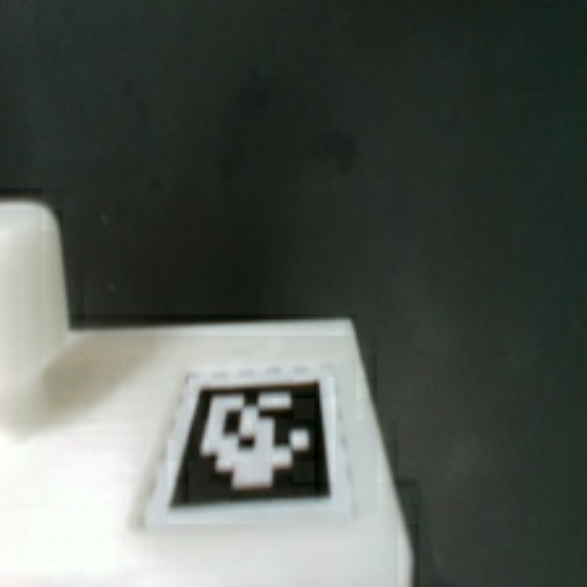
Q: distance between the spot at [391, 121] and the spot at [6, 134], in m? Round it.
0.12 m
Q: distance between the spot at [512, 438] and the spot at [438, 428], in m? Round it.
0.03 m
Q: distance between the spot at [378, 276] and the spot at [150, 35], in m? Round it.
0.08 m
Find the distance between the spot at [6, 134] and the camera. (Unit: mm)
123 mm
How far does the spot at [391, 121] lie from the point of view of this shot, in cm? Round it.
13 cm
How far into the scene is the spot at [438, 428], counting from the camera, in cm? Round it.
14 cm
